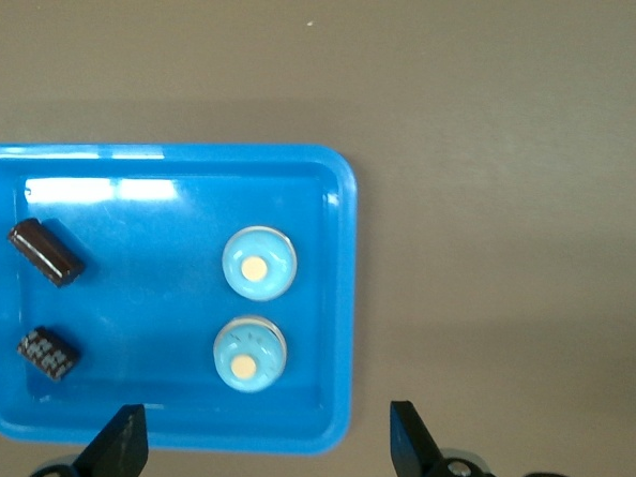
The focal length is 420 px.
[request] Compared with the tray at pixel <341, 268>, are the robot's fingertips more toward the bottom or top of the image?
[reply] Bottom
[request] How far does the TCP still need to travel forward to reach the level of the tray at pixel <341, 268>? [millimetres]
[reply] 179 millimetres
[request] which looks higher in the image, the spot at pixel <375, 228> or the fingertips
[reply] The spot at pixel <375, 228>
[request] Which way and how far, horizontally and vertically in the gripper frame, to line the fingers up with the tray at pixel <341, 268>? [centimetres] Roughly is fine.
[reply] Right: 5 centimetres, then up: 3 centimetres
